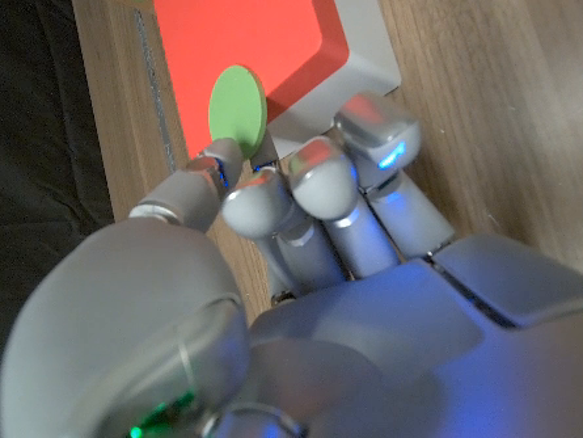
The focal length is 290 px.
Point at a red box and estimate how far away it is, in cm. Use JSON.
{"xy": [260, 25], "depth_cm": 15.0}
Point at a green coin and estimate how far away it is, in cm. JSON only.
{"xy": [236, 105], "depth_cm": 16.1}
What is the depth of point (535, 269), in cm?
6.6
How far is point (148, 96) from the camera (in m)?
0.425
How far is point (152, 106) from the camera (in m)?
0.420
